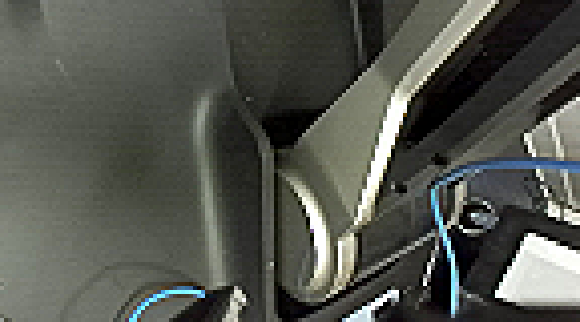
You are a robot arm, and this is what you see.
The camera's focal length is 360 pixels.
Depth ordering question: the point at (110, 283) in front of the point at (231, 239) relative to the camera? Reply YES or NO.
YES
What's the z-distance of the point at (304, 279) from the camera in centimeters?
It's roughly 27.1 cm from the lens.
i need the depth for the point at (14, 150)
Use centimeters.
Roughly 20.5 cm from the viewpoint.
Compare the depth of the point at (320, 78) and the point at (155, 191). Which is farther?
The point at (320, 78) is deeper.
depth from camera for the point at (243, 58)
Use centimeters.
Somewhere near 32.1 cm.
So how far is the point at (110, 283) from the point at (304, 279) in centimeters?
approx 13.8 cm
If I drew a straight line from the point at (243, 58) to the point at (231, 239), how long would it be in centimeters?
15.8 cm or so.
